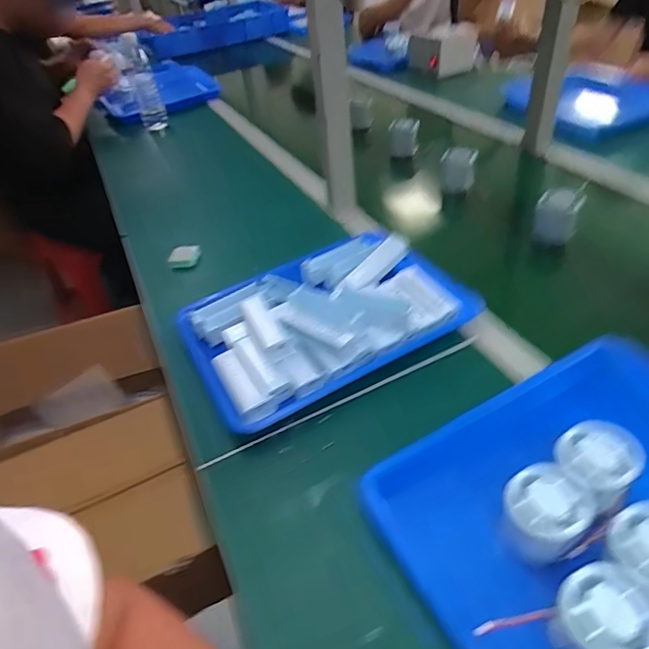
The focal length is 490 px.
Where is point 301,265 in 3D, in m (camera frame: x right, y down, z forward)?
(-0.034, -0.087, 0.712)

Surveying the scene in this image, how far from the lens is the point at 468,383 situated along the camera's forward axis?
0.57 meters

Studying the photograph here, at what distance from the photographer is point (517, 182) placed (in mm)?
1072

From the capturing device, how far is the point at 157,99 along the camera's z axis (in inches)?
60.08

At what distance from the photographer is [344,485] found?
1.517 ft

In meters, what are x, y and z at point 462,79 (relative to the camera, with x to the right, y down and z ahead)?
(0.413, -0.732, 1.457)

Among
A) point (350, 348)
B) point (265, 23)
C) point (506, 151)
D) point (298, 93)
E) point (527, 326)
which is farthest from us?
point (298, 93)

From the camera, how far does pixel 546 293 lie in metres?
1.39

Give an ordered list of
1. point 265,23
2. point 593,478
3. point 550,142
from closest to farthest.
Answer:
point 593,478, point 550,142, point 265,23

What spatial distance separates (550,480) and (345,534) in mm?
177

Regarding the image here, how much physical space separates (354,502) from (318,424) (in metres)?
0.11

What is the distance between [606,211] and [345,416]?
107.1 centimetres

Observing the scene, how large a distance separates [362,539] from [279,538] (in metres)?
0.08

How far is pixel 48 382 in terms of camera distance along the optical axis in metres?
1.31

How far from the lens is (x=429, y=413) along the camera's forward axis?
545 millimetres

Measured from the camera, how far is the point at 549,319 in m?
1.43

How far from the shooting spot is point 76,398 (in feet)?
4.36

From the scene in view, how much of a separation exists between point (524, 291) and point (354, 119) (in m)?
0.67

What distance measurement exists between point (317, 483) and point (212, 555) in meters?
0.36

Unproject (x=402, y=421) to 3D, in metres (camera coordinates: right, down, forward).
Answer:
(0.086, 0.107, 0.538)

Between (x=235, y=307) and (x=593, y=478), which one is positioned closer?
(x=593, y=478)

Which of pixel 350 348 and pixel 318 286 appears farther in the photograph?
pixel 318 286

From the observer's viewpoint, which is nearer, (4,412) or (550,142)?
(550,142)
